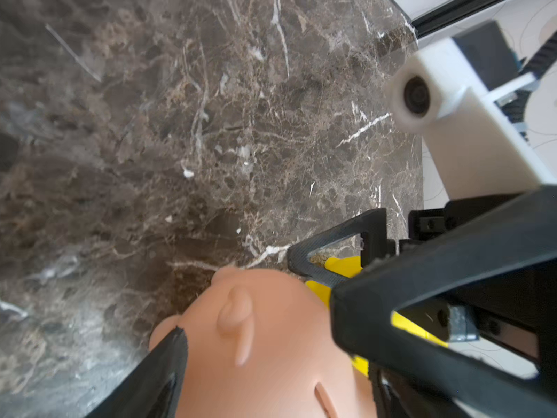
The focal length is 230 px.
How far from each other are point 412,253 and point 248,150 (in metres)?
0.155

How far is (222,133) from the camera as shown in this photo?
178 mm

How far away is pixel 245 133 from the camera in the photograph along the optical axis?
19.2 cm

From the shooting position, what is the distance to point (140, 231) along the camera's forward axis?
0.139 metres

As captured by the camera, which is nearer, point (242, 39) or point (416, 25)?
point (242, 39)

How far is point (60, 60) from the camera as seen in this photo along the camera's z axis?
114 millimetres

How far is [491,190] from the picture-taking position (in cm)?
11.6

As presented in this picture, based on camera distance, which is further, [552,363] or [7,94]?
[7,94]

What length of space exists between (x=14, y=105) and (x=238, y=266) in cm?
15.0

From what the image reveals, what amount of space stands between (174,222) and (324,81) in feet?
0.725

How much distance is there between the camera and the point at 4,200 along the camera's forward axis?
0.102 m

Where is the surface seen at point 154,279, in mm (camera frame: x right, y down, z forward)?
(-78, 41, 145)

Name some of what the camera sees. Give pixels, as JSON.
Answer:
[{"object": "peach pig", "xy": [270, 354]}]

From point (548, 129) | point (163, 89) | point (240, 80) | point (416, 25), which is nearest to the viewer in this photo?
point (163, 89)

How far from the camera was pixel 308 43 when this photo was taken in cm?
24.7

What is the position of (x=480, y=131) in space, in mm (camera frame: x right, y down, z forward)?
(94, -34, 110)

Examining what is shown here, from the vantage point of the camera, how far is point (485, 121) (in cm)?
10.7

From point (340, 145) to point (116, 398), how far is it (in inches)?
11.28
